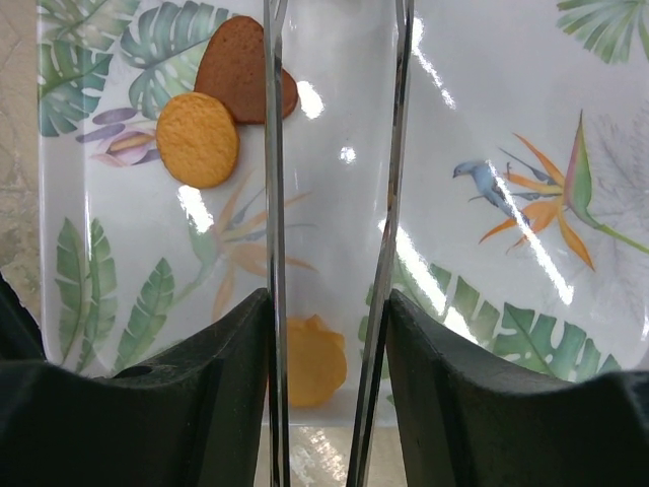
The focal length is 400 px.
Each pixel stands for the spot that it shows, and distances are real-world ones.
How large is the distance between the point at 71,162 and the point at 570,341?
25.9 centimetres

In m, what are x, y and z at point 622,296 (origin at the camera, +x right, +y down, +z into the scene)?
(0.143, 0.023, 0.194)

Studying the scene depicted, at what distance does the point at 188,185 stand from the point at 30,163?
8.6 cm

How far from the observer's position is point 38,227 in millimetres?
202

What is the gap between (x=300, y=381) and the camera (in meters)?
0.181

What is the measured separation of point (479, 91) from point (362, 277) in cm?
10.6

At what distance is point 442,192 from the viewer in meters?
0.193

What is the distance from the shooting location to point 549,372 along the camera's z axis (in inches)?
7.71

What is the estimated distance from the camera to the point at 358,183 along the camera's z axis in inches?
7.60

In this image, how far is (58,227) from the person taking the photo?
187 mm

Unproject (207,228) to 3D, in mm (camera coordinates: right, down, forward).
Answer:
(-61, -10, 195)

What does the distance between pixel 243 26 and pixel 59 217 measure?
12.5cm

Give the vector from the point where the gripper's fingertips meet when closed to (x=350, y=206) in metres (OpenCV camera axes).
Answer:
(0.010, -0.039, 0.044)

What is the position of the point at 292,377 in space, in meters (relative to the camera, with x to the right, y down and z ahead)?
(-0.018, 0.058, 0.181)

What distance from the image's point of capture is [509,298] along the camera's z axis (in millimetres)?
194

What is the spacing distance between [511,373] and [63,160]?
0.209m

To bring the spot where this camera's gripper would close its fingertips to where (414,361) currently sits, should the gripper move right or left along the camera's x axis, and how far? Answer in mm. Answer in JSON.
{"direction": "right", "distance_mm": 21}

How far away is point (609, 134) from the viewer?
0.192 m

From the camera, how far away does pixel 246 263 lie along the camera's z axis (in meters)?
0.195

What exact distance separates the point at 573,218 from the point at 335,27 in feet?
0.487

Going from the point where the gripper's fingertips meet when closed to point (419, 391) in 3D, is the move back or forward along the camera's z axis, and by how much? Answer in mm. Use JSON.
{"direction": "back", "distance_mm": 57}

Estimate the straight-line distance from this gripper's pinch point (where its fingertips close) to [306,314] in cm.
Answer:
4.9
